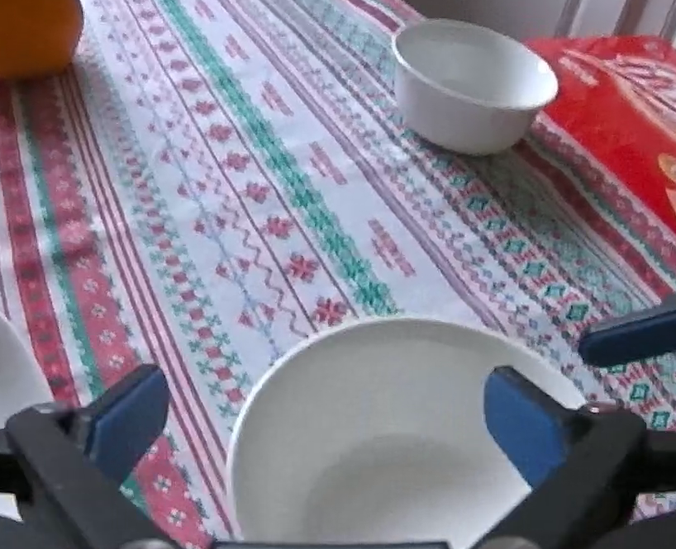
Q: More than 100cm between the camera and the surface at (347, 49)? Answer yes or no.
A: No
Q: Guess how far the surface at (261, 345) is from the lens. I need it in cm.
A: 26.3
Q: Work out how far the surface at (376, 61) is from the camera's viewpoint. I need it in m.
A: 0.436
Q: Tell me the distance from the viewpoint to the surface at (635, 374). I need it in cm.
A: 28.0
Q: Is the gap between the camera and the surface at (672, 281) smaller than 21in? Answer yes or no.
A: Yes
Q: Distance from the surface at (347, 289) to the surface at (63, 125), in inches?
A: 7.8
